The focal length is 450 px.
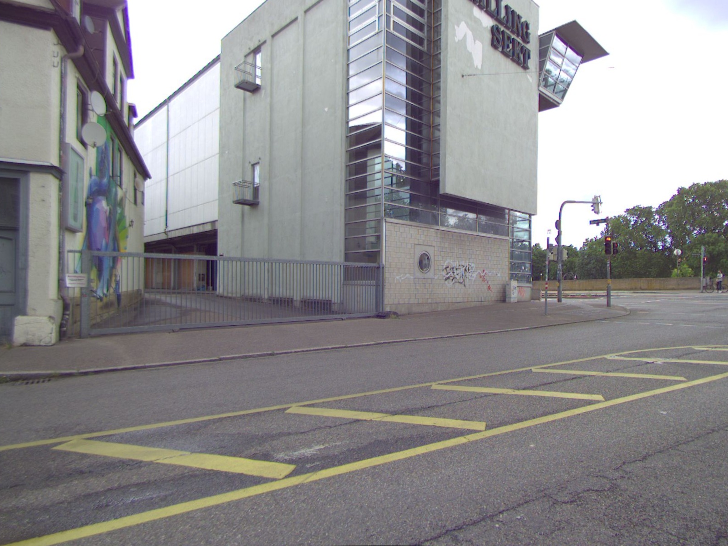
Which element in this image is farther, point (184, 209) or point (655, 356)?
point (184, 209)

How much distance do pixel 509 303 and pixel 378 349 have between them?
12.9 m

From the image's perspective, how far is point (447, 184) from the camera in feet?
61.2

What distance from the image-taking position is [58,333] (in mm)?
10168

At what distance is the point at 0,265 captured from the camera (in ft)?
31.9

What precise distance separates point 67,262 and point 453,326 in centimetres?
1028

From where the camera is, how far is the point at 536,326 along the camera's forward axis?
1309cm

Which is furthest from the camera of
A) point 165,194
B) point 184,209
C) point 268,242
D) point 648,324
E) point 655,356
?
point 165,194

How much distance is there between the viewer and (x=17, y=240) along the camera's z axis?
962 centimetres

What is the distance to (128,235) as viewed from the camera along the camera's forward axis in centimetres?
2042

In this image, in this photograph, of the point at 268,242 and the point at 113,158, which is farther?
the point at 268,242

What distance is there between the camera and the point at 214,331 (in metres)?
11.8

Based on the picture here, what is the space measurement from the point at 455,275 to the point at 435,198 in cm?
358

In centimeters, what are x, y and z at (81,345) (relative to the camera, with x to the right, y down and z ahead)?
(-574, 142, 939)

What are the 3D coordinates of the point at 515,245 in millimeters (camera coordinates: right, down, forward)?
(8501, -1460, 24680)

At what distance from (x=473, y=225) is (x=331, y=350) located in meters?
14.4

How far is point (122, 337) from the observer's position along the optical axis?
10.6 meters

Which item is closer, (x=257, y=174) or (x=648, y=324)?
(x=648, y=324)

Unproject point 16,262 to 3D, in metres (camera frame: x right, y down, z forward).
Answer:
(-7.15, -0.20, 9.58)

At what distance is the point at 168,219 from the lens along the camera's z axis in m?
38.7

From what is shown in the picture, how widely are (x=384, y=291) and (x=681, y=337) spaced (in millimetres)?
10134

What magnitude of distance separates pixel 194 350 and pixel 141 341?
1.63 m

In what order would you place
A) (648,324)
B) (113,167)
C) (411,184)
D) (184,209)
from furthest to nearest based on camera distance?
(184,209) → (411,184) → (113,167) → (648,324)
